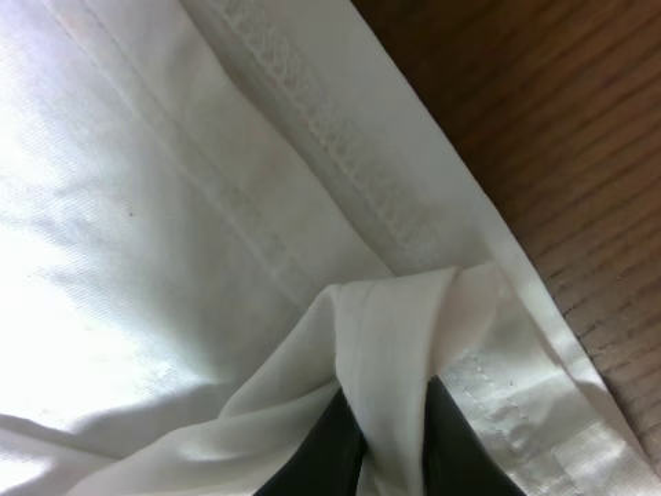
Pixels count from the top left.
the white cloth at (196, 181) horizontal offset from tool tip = 0.037 m left.
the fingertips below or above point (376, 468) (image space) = Above.
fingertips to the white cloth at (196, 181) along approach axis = 0.010 m.
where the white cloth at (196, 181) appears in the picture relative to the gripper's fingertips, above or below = Above.
